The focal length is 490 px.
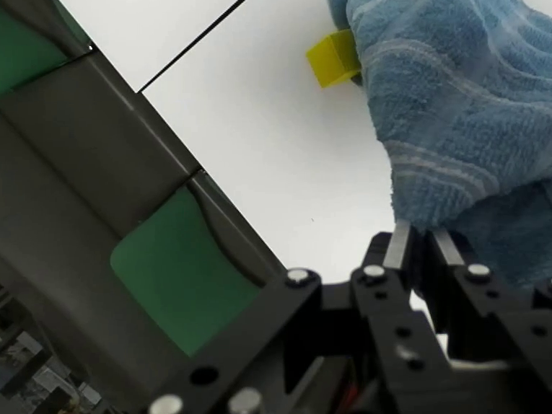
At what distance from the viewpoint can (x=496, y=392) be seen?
0.085m

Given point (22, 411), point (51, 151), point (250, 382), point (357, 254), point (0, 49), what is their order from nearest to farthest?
point (250, 382), point (357, 254), point (0, 49), point (51, 151), point (22, 411)

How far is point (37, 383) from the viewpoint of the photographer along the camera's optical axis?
4.523m

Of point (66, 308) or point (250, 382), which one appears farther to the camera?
point (66, 308)

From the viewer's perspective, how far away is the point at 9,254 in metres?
1.618

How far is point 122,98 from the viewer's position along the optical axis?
131.3cm

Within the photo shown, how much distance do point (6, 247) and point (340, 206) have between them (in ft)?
4.144

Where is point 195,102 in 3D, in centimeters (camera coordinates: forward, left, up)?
(78.0, 12.3, 16.4)

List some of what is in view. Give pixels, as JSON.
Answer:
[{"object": "towel", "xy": [474, 90]}]

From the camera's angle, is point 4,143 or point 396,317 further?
point 4,143

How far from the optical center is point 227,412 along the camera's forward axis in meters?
0.090

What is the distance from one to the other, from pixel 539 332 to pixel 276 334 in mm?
53

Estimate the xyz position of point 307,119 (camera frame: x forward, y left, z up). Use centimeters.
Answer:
(70.5, -4.6, 12.6)

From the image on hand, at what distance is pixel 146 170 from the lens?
1.436m

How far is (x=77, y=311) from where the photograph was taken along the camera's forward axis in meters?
1.695

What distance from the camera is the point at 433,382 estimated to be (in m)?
0.081

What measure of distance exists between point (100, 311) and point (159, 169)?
60.7cm

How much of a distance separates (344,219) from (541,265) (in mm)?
608
